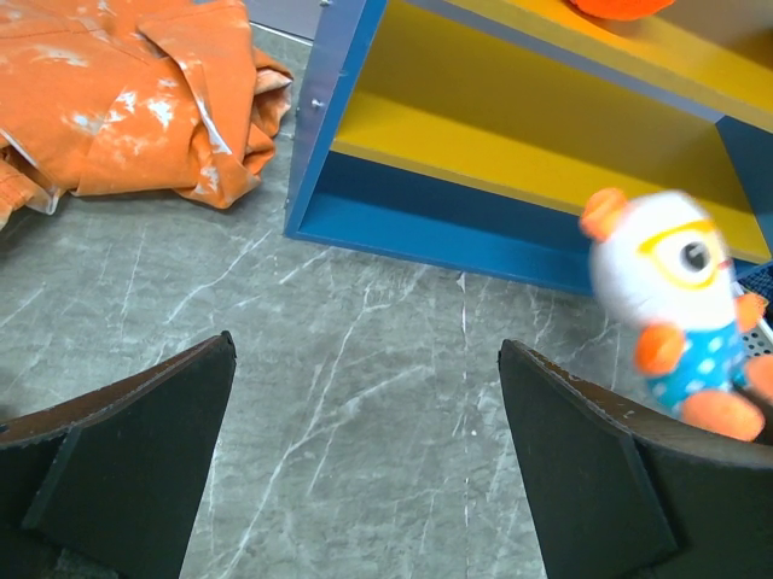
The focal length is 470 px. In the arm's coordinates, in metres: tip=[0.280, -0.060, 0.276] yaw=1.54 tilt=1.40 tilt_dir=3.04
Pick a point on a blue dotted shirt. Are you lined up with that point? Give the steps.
Blue dotted shirt: pixel (713, 361)
Going straight down, the gripper lands at: (249, 467)
Offset right in the image ≈ 0.272 m
Offset up in the image ≈ 0.059 m
Image right, in the arm's axes = (cos(yaw), sin(yaw)) = (cos(1.54), sin(1.54)) = (0.031, 1.000)
Image up, in the arm's axes = (-sin(yaw), cos(yaw)) = (-1.000, 0.031)
Move = offset right × image right + offset up × image up = 0.272 × (0.031, 1.000) + 0.059 × (-1.000, 0.031) = (-0.051, 0.274) m
New position = tip + move = (0.280, -0.060) + (-0.051, 0.274) = (0.229, 0.214) m
Length of the move = √((-0.051)² + 0.274²) = 0.279 m
Lined up (within 0.02 m)? 0.279 ≥ 0.02, so no
